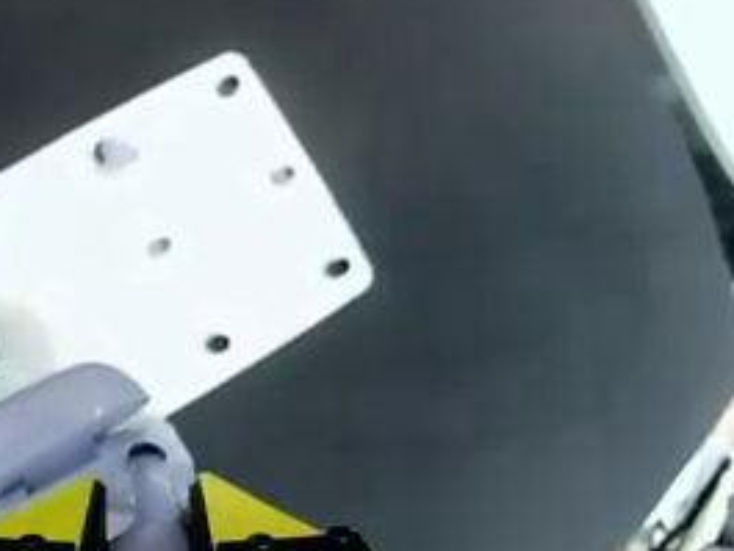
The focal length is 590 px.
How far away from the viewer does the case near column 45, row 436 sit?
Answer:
~95 millimeters
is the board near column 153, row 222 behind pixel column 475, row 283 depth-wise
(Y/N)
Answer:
N
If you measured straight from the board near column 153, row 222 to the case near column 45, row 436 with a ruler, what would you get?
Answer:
~216 millimeters
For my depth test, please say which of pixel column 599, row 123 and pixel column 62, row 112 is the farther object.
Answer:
pixel column 599, row 123
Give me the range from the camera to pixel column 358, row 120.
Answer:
~357 millimeters
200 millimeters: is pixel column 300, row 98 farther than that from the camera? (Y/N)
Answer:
Y
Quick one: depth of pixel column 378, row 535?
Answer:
~344 millimeters
